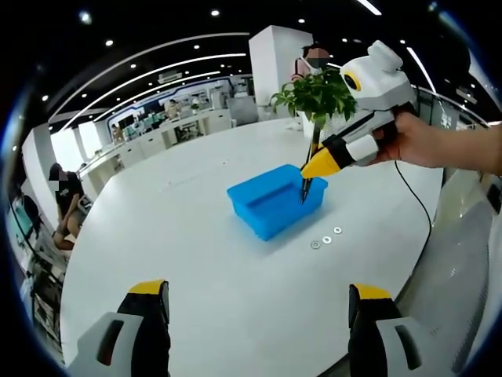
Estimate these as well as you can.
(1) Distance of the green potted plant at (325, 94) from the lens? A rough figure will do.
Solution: Depth: 20 inches.
